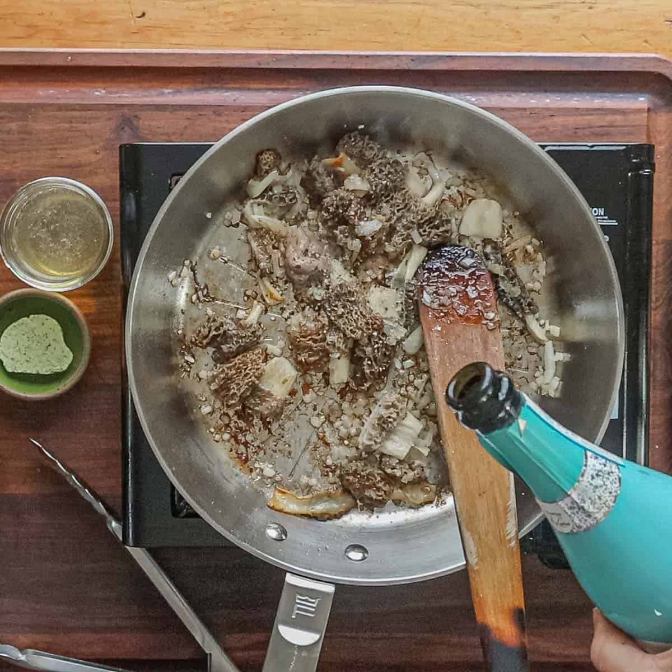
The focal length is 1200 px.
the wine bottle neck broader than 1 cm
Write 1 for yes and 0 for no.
1
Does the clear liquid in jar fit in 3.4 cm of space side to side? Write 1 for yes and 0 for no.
0
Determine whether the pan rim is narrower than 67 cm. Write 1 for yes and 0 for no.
1
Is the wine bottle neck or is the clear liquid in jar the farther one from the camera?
the clear liquid in jar
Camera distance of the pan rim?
around 69 cm
